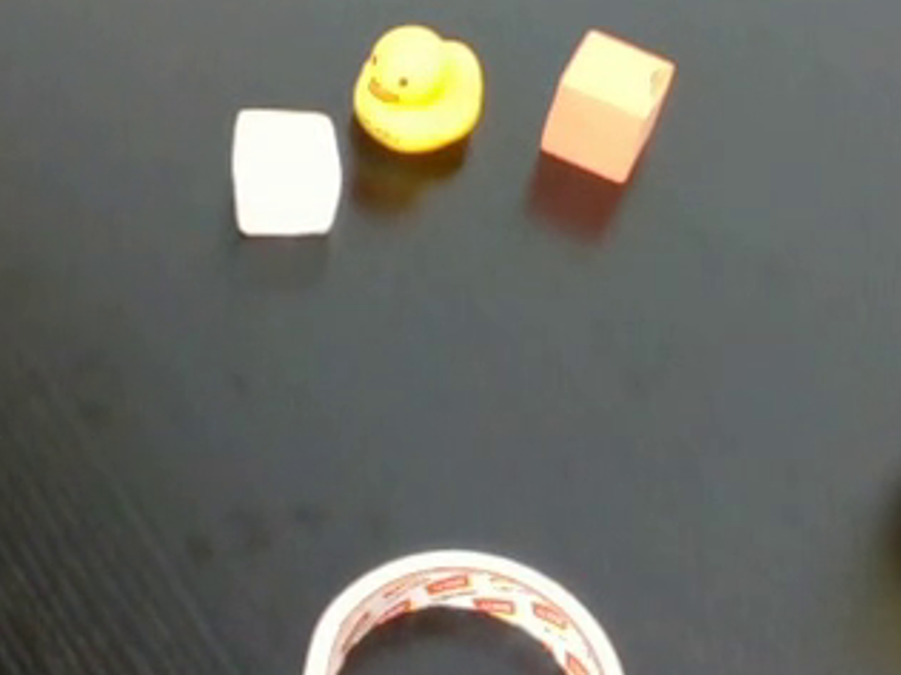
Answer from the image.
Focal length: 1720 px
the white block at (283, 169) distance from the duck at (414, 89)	5.8 cm.
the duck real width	4.7 cm.
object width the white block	3.8 cm.
